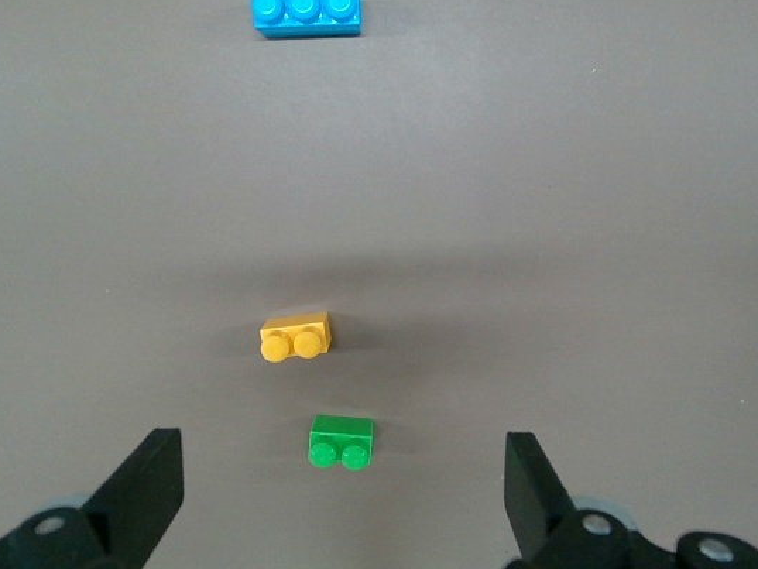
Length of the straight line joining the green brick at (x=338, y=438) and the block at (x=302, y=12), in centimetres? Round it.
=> Approximately 40 cm.
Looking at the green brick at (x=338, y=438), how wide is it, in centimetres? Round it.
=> Approximately 4 cm.
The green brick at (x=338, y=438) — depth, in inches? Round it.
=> Approximately 21 in.
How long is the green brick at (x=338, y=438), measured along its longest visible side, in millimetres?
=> Approximately 61 mm.
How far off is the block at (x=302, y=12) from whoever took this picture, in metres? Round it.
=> Approximately 0.46 m.
